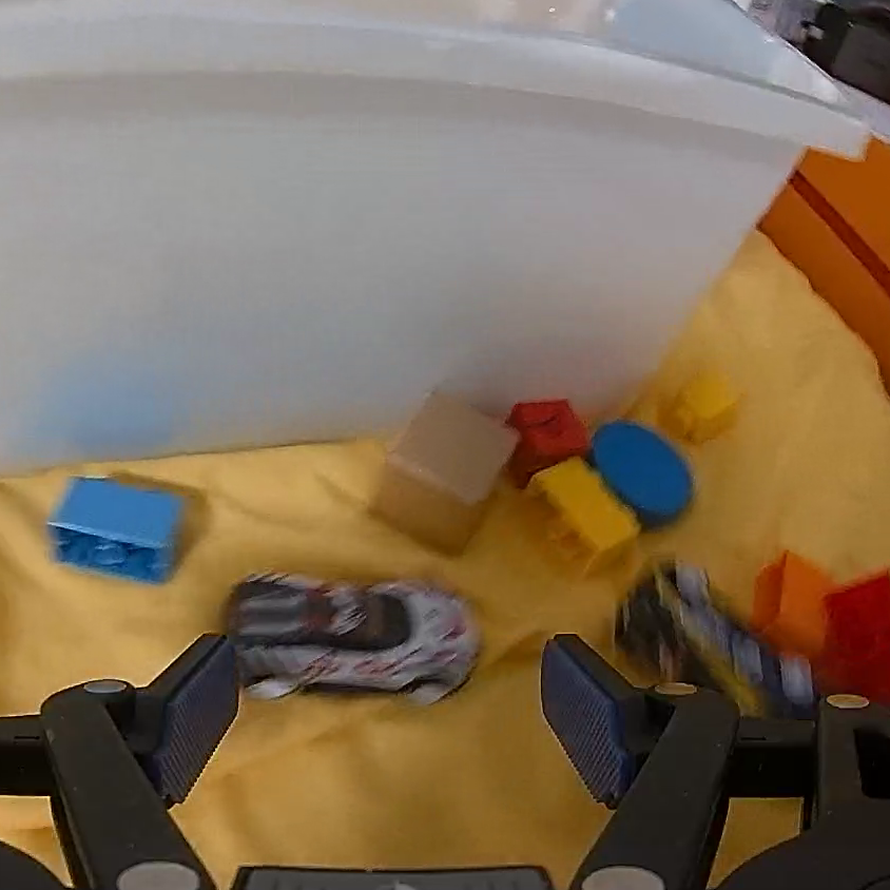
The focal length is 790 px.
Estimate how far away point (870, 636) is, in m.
0.20
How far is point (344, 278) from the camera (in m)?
0.18
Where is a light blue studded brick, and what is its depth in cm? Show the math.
Location: (120, 530)
Edge pixels: (106, 575), (123, 483)
Size in pixels = sqrt((123 - 106)^2 + (575 - 483)^2) = 94 px
Real size ≈ 2.4 cm
Depth = focal length * real size / size in pixels = 790 * 2.4 / 94 = 20.2 cm
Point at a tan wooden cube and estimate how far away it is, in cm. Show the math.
Location: (448, 467)
Edge pixels: (410, 537), (470, 406)
Size in pixels = sqrt((470 - 410)^2 + (537 - 406)^2) = 144 px
Real size ≈ 4.0 cm
Depth = focal length * real size / size in pixels = 790 * 4.0 / 144 = 21.9 cm
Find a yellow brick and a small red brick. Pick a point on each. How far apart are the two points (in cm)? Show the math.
Yellow brick: pixel (580, 516), depth ≈ 22.2 cm
Small red brick: pixel (548, 430), depth ≈ 23.6 cm
Difference in the image plane ≈ 2.6 cm
Depth difference = 23.6 - 22.2 = 1.4 cm
Distance = sqrt(difference in the image plane^2 + depth difference^2) = sqrt(2.6^2 + 1.4^2) = 3.0 cm
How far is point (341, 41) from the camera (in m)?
0.12
